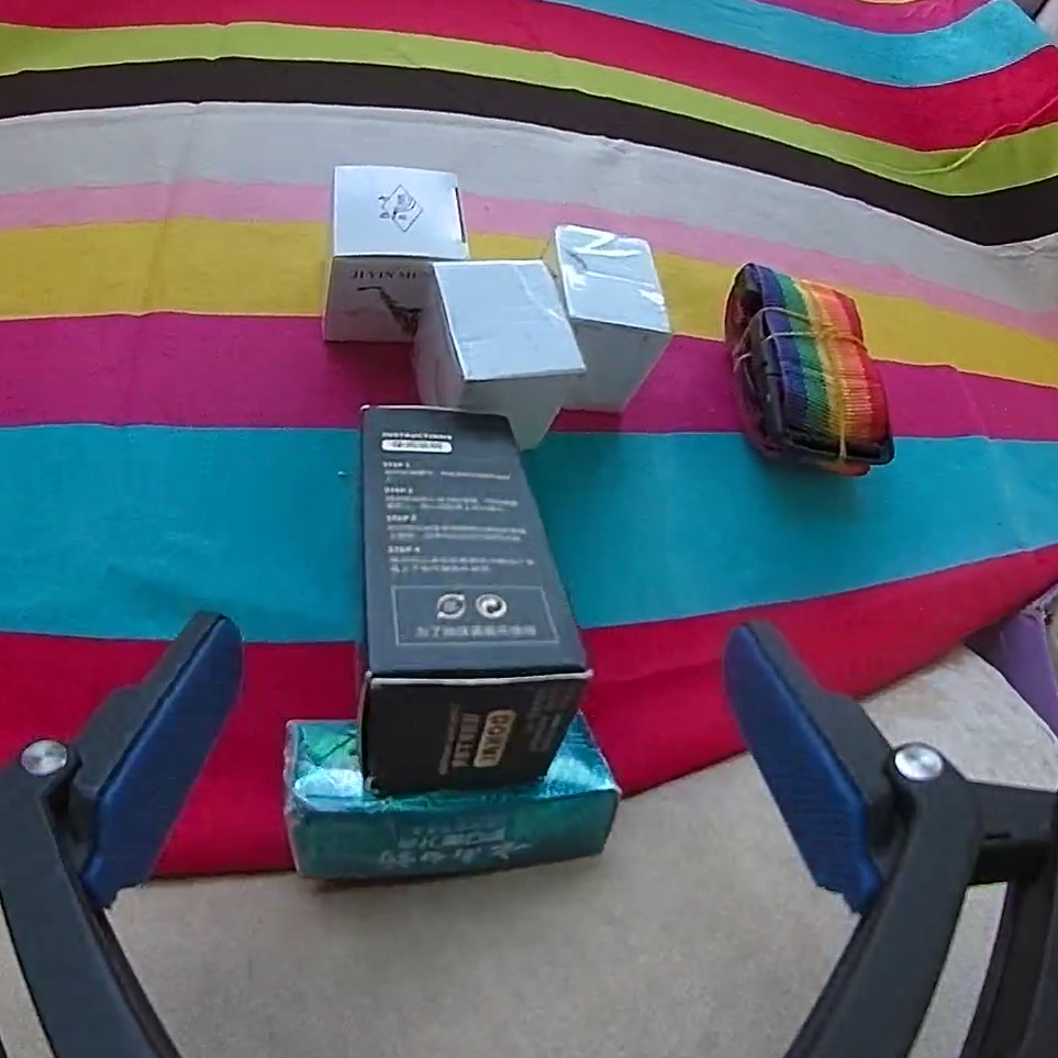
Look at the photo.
Q1. Quick one: the black box seen at (471, 663) narrower than 9 centimeters?
Options: No | Yes
A1. Yes

Q2. Picture-wise, is the teal box seen at (349, 832) up or down from the black box seen at (471, 663)?
Options: up | down
A2. down

Q3. What horizontal direction, left or right, takes the striped cloth seen at (37, 73) to the black box seen at (471, 663) in this picture?
Options: left | right
A3. right

Q4. In terms of the image's left and right, which way does the teal box seen at (349, 832) go to reach the striped cloth seen at (37, 73)?
Options: right | left
A4. left

Q5. For reaching the black box seen at (471, 663), does the striped cloth seen at (37, 73) go up or down in the picture?
Options: down | up
A5. down

Q6. What depth direction, closer to the camera or farther from it, takes the black box seen at (471, 663) to the striped cloth seen at (37, 73)?
Options: closer | farther
A6. farther

Q7. Depth from the camera, the striped cloth seen at (37, 73) as reference: is the teal box seen at (349, 832) farther or closer?
Options: closer | farther
A7. closer

